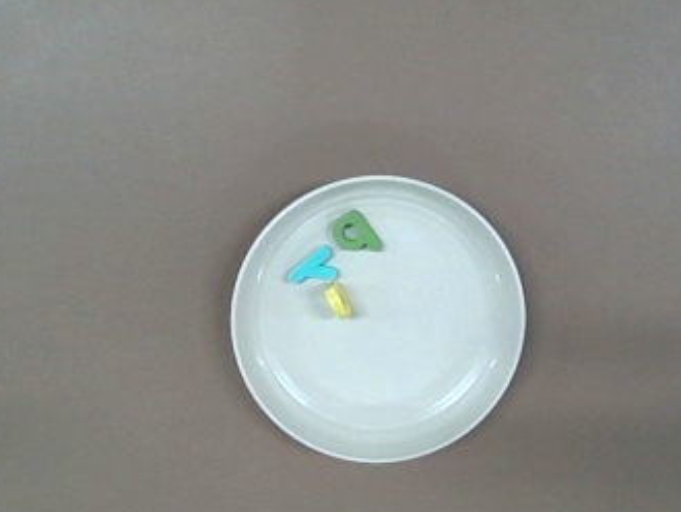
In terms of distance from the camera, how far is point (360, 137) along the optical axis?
21.36 inches

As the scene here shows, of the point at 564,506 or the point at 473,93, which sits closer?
the point at 473,93

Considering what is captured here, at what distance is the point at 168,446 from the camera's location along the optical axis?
57.8 cm

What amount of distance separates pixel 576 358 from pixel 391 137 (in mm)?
204

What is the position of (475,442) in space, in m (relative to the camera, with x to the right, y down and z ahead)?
(0.098, 0.135, 0.571)

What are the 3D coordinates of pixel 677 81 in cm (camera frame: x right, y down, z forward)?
(22.8, -11.8, 53.2)

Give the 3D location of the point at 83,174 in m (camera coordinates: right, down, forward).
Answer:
(-0.174, -0.055, 0.550)

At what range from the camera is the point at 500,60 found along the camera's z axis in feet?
1.749

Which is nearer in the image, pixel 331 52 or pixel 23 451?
pixel 331 52

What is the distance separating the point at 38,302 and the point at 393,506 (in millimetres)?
292

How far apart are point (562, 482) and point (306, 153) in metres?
0.300

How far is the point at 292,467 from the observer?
578 mm

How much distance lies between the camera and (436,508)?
0.580 m

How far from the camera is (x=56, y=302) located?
0.564m

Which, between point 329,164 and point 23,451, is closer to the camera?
point 329,164

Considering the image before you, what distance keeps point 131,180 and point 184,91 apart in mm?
70

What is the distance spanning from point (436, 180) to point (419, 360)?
12.6cm

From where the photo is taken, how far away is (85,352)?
1.866ft

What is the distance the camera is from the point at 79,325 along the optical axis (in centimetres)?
56.6

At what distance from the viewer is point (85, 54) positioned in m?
0.538

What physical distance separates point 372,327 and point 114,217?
19.2cm
